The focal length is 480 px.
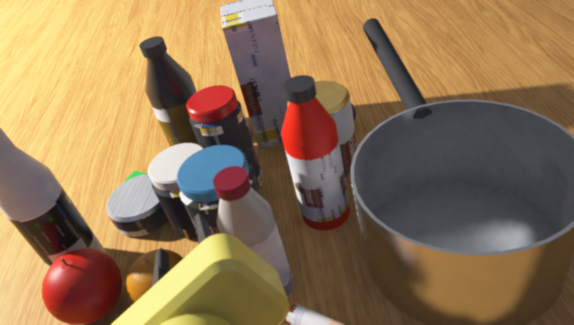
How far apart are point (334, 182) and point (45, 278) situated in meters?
0.310

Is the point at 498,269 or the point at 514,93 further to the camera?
the point at 514,93

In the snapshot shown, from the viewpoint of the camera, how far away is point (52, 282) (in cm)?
47.7

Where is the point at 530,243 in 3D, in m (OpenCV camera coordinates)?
(0.242, 0.080, 0.478)

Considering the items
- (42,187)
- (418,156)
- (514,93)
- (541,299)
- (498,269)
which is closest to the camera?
(498,269)

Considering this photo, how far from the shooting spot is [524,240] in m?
0.482

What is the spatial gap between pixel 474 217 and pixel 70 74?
864mm

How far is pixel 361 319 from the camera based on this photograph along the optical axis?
0.456 metres

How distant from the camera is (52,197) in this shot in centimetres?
49.5

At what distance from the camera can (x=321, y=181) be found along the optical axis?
1.640 feet

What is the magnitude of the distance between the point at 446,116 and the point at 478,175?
0.292 ft

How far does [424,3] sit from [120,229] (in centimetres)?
70.5

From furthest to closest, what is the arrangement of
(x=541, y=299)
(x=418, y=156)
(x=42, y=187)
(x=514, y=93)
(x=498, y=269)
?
(x=514, y=93) > (x=418, y=156) > (x=42, y=187) > (x=541, y=299) > (x=498, y=269)

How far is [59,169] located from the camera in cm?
75.1

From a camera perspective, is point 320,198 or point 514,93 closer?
point 320,198

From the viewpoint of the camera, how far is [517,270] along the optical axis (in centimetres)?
36.1

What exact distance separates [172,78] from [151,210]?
164 mm

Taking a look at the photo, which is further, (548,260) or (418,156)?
(418,156)

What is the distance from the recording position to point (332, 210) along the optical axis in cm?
53.0

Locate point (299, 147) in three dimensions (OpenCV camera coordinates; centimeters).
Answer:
(1.2, -1.5, 47.3)

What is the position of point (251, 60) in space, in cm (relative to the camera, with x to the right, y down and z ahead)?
(-4.4, -12.7, 60.1)

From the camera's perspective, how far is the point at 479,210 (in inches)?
20.54
